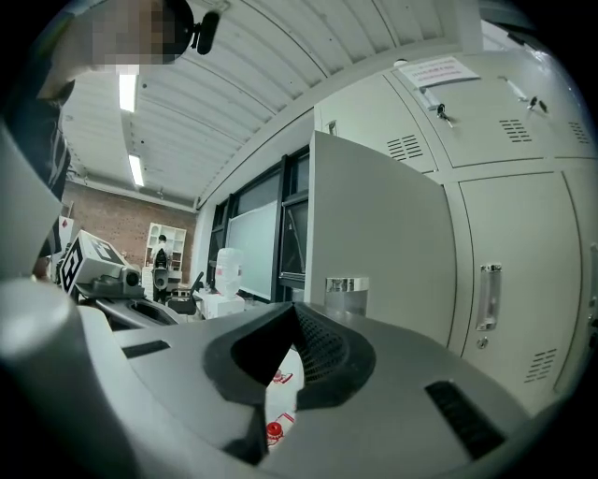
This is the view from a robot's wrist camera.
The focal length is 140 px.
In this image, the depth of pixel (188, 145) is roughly 1.71 meters.
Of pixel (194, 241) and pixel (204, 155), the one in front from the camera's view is pixel (204, 155).
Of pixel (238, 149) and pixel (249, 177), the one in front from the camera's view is pixel (238, 149).
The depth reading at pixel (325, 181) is 0.13 meters.
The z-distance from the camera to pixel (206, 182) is 2.96 meters.
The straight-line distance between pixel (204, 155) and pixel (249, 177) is 0.93 meters.
